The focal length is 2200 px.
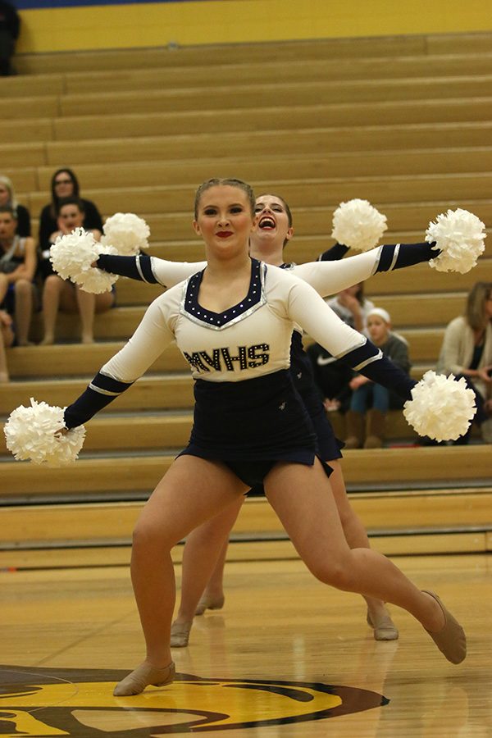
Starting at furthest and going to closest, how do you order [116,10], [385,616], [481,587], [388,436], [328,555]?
[116,10] → [388,436] → [481,587] → [385,616] → [328,555]

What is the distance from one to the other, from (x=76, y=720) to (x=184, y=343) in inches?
49.4

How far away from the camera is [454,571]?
39.4 ft

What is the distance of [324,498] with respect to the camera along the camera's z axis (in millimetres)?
6836

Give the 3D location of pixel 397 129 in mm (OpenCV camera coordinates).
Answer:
(1342, -2127, 19531)

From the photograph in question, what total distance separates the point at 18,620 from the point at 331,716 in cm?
418

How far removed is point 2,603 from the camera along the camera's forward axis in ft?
36.9

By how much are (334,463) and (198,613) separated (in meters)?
1.61

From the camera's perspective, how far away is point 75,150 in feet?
64.7

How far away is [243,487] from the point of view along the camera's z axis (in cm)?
711

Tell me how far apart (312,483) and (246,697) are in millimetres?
705

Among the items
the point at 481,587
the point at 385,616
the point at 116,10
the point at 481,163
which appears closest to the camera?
the point at 385,616

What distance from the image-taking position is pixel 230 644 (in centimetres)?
886

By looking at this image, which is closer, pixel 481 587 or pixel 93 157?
pixel 481 587

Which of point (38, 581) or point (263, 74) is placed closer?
point (38, 581)

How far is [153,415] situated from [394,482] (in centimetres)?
215

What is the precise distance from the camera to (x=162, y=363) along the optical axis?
16.1 m

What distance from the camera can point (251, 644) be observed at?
883 cm

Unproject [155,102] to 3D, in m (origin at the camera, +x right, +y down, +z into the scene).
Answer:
(-0.87, -2.55, 21.03)

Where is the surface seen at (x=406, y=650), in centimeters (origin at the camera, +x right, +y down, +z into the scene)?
(61, 107, 839)

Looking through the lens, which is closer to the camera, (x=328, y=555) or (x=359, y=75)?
(x=328, y=555)

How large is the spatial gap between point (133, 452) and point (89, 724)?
8790 millimetres

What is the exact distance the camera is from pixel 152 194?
60.5 ft
